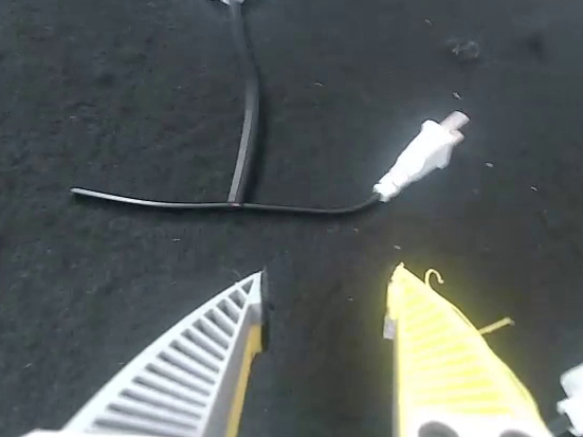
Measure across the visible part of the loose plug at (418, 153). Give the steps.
True size ≈ 1.8 cm
Opposite edges: (407, 145), (436, 168)
Apparent size = √((436 − 407)² + (168 − 145)²) = 37 px
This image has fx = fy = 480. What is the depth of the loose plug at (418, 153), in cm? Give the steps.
Depth = focal length × true size / apparent size = 480 × 1.8 / 37 = 23.4 cm
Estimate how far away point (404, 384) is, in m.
0.089
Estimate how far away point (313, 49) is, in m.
0.262
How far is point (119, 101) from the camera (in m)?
0.226
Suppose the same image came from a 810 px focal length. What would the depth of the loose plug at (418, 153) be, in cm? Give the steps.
Depth = focal length × true size / apparent size = 810 × 1.8 / 37 = 39.4 cm
